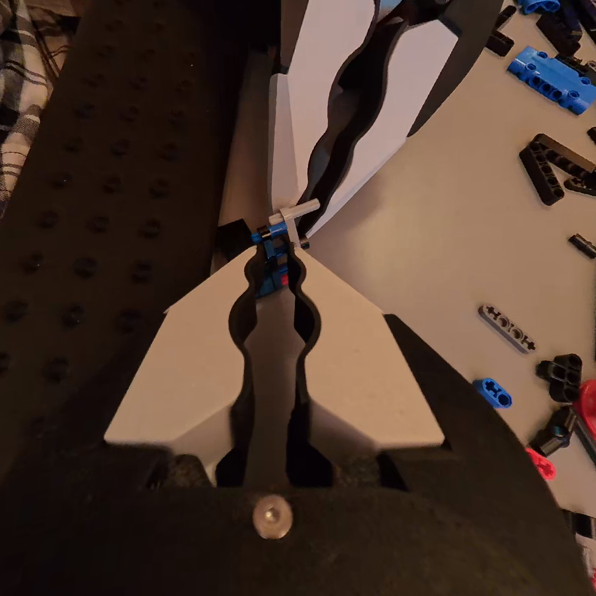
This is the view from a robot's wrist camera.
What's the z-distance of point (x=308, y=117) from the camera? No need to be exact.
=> About 13 cm.
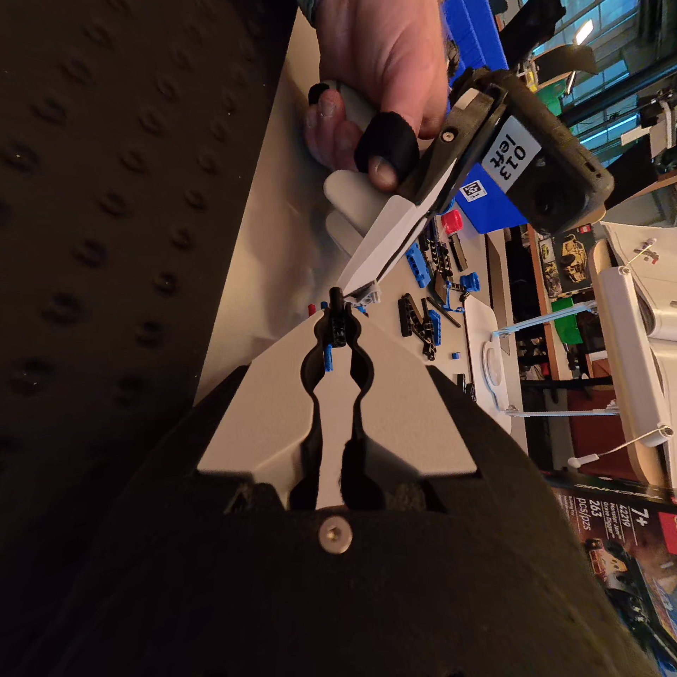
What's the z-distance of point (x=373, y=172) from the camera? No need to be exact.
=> About 16 cm.
